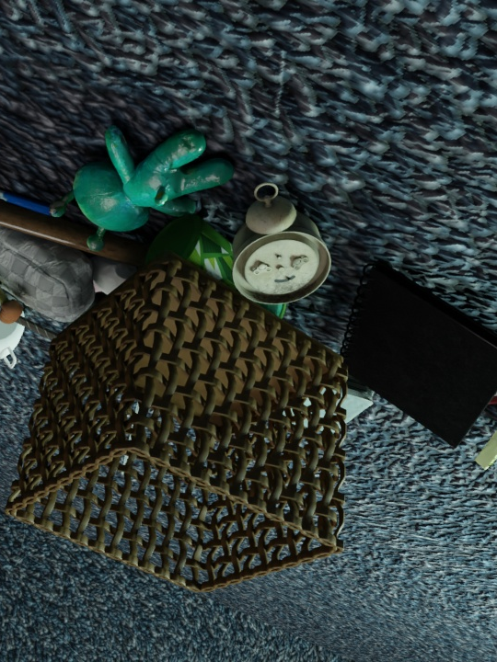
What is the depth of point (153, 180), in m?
0.77
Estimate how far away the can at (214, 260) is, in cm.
89.3
